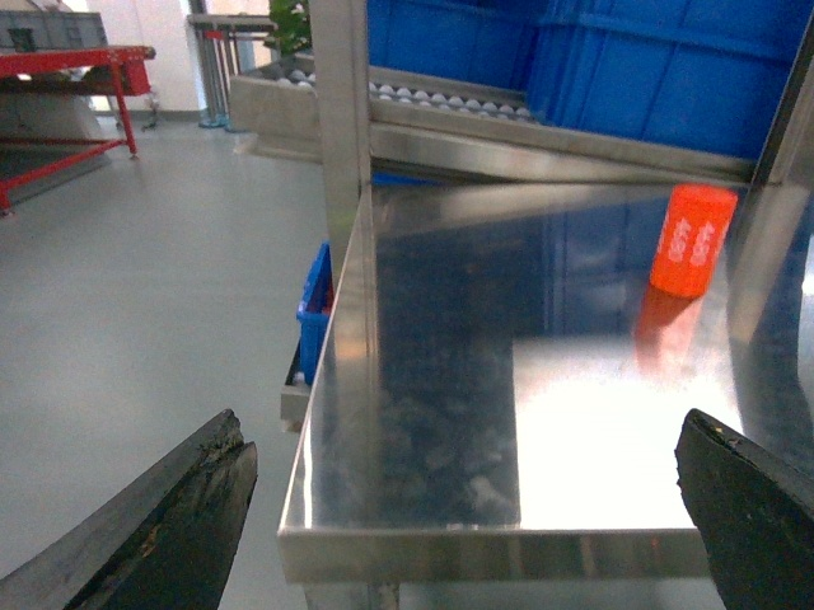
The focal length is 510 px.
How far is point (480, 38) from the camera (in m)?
1.127
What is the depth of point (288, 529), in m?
0.228
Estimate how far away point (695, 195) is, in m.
0.397
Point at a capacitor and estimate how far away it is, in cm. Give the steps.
Location: (695, 239)
Endpoints: (662, 232), (719, 247)
Apparent span = sqrt((719 - 662)^2 + (247 - 232)^2) = 59 px
True span ≈ 4.4 cm
Distance from the camera = focal length * true span / apparent span = 510 * 4.4 / 59 = 38.0 cm
